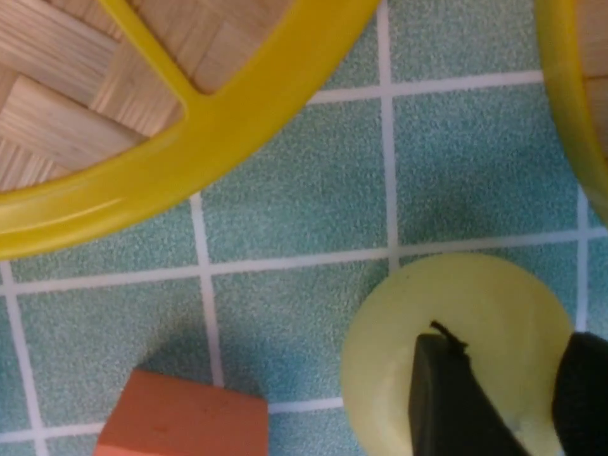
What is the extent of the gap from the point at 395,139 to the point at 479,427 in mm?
74

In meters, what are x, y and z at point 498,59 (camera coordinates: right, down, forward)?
(0.046, -0.040, 0.138)

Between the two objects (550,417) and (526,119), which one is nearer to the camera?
(550,417)

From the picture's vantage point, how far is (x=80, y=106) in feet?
0.371

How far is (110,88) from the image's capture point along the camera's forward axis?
113 mm

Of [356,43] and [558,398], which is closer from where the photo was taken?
[558,398]

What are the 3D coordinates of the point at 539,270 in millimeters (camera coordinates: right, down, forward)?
(60, 11, 149)

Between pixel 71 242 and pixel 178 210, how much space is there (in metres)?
0.027

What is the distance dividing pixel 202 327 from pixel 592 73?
106mm

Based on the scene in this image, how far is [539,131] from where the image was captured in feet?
0.467

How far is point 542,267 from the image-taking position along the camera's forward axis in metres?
0.149

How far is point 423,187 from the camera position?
14.2 centimetres

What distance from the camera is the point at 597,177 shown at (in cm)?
13.4

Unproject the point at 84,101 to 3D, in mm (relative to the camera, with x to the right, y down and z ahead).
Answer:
(-43, -25, 113)

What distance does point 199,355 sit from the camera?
14.5cm

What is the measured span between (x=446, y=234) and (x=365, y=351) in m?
0.040

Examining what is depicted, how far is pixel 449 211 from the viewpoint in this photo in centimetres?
14.4

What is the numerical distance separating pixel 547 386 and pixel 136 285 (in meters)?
0.095

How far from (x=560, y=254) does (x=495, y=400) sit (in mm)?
56

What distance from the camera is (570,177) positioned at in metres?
0.145

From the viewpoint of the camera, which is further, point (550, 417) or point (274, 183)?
point (274, 183)
